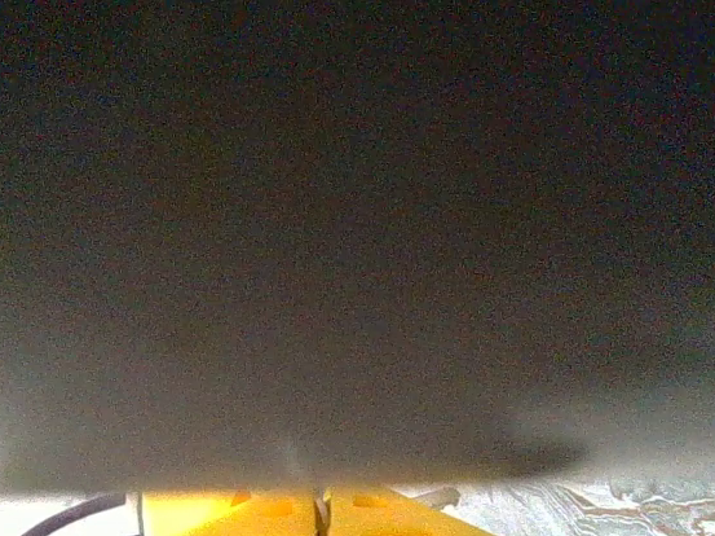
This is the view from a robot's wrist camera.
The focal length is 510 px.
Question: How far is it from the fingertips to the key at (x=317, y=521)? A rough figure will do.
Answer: It's 0.02 metres.

